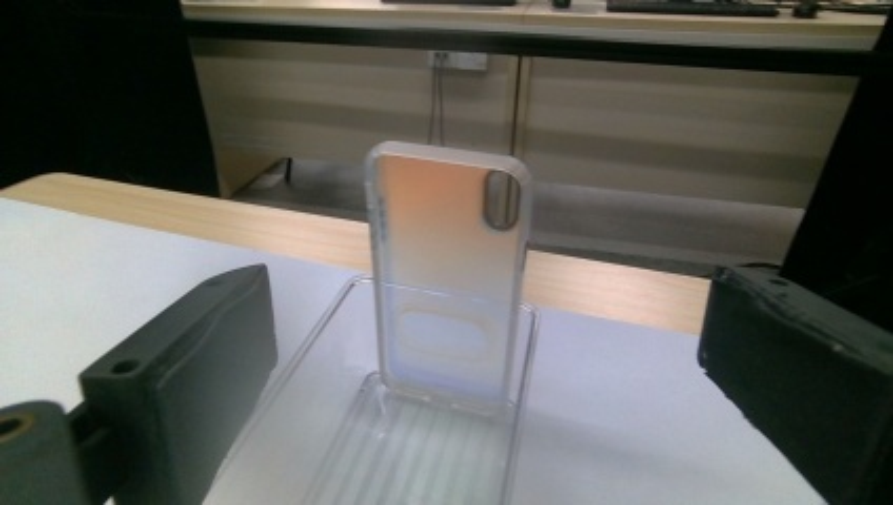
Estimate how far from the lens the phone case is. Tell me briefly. Roughly 7.8 inches from the viewpoint.
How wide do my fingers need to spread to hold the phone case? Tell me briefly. 2.9 inches wide.
